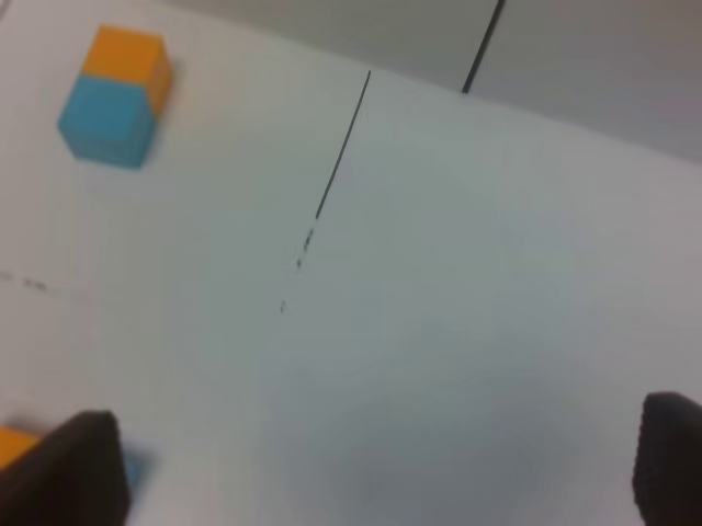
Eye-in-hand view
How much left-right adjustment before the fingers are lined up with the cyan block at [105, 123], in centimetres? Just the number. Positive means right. -13.9
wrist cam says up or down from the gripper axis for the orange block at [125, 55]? up
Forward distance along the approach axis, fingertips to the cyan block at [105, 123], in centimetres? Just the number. 30.2
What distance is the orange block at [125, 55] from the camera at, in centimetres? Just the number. 41.8
